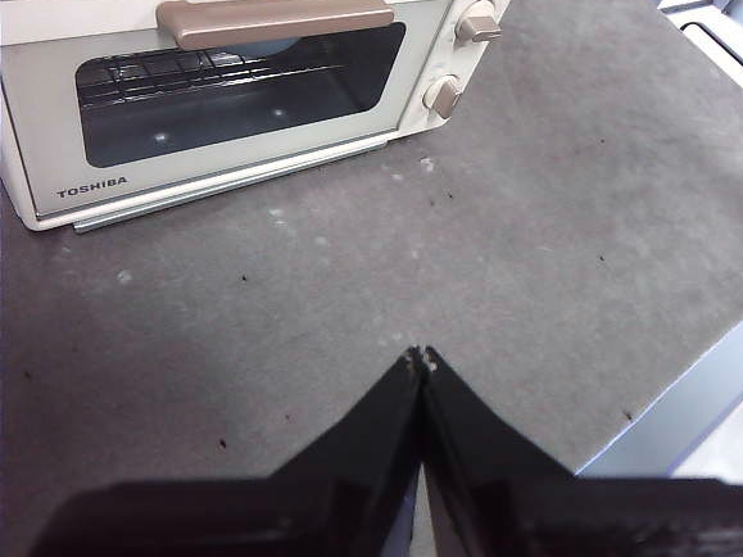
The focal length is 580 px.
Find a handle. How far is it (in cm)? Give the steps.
Position in the image: (249, 21)
Endpoints: (164, 26), (391, 10)
Size in pixels = √((391 - 164)² + (26 - 10)²) = 228 px
Actual size ≈ 13.2 cm
Depth = focal length · actual size / size in pixels = 580 · 13.2 / 228 = 33.6 cm
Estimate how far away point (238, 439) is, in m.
0.37
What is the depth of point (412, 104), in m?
0.52
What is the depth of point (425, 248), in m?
0.51
